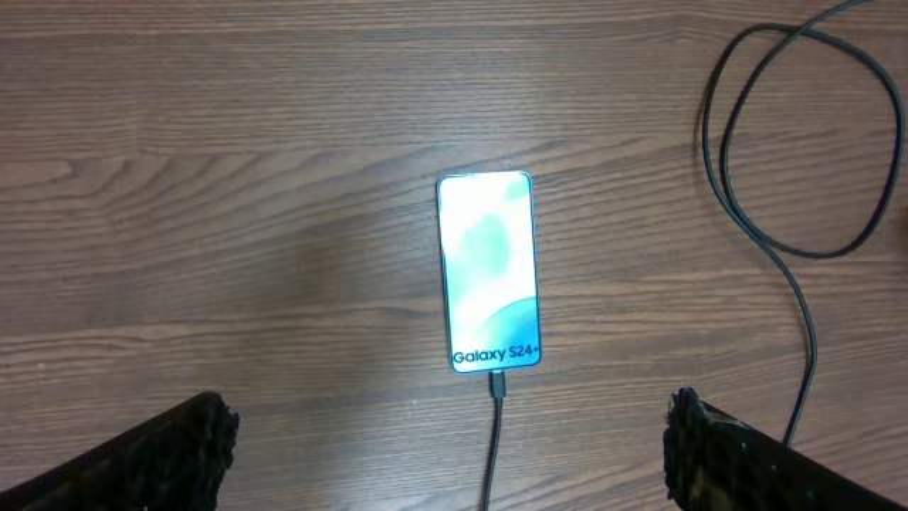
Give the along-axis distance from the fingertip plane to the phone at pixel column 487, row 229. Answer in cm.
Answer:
Approximately 26.8 cm.
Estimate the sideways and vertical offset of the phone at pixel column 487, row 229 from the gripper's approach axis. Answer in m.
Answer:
0.026 m to the right, 0.070 m down.
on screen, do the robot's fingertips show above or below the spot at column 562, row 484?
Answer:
Above.
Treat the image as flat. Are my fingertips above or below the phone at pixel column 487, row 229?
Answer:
Below.
